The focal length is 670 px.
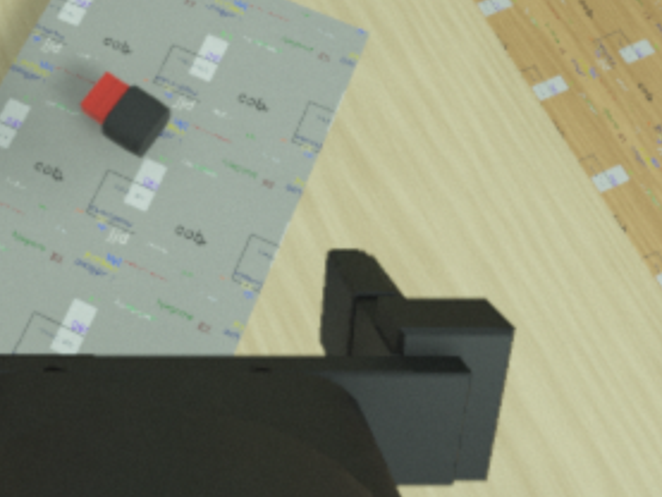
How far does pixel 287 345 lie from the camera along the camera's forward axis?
27.3 cm

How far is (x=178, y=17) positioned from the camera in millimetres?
275

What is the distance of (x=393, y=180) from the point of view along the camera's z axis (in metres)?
0.30

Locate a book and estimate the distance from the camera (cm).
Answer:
(168, 209), 25.6 cm

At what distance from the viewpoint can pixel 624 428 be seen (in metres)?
0.30

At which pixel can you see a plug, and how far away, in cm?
[125,113], 24.3 cm

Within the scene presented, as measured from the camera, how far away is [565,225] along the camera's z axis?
31.2cm

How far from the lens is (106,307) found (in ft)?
0.79

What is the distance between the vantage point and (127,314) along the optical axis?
0.799 feet

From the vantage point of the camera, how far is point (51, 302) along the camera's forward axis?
0.778 feet
